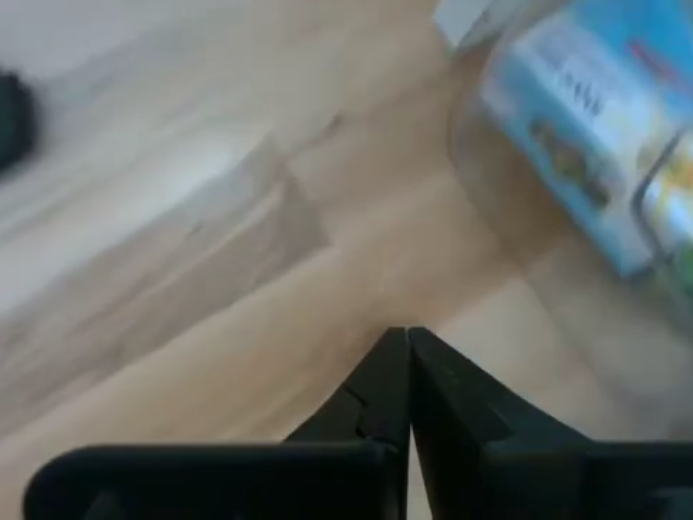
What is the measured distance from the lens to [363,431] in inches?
2.38

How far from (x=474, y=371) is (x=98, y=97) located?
14.1cm

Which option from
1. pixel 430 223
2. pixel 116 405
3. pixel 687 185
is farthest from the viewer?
pixel 430 223

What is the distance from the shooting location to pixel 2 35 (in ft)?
0.48

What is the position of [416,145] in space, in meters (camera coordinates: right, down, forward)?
(0.025, -0.041, 0.167)

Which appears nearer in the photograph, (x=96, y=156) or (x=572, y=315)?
(x=96, y=156)

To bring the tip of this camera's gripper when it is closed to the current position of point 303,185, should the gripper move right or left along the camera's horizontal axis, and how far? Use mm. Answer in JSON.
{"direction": "left", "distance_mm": 30}

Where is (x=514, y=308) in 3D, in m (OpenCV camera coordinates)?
(0.062, 0.018, 0.169)

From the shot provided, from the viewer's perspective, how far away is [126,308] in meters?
0.15

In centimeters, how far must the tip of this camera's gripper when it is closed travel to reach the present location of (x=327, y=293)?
5.5

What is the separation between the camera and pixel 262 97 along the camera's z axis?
15.9cm

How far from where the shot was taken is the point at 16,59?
146 millimetres

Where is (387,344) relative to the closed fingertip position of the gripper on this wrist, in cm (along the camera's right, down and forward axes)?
(-0.7, -0.3, -1.5)

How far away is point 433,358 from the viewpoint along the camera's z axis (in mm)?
85

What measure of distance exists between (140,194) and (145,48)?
4.8cm

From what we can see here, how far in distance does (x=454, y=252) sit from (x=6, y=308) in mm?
142

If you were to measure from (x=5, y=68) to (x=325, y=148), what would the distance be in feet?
0.33

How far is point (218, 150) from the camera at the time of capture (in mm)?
155

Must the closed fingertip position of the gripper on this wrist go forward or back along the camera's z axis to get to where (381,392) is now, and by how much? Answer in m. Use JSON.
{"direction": "back", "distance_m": 0.037}

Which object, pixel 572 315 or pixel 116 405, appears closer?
pixel 116 405

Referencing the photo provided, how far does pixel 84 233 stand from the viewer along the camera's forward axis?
146mm

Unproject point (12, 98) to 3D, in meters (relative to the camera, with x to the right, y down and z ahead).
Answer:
(-0.099, -0.048, 0.142)

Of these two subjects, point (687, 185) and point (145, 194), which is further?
point (145, 194)

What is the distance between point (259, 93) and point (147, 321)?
0.08 m

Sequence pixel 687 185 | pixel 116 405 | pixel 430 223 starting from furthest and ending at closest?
pixel 430 223
pixel 116 405
pixel 687 185

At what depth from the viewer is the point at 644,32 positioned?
12.2 cm

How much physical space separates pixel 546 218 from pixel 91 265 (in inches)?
6.19
